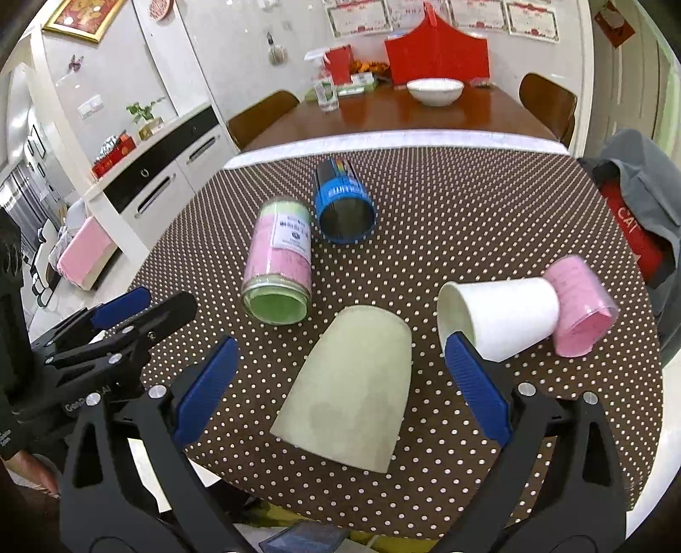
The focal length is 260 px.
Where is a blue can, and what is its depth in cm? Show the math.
Pixel: (344, 208)
Opposite edges: (315, 215), (363, 188)
Span in the image = √((363 − 315)² + (215 − 188)²) = 55 px
Actual span ≈ 6.1 cm
Distance = focal length × actual span ÷ span in the image = 260 × 6.1 ÷ 55 = 28.8 cm
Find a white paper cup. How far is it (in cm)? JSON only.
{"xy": [505, 317], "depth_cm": 14.4}
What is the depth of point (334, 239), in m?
0.309
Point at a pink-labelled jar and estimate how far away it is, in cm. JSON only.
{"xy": [277, 275], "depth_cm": 22.1}
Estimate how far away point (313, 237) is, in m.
0.334
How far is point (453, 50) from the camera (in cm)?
68.8
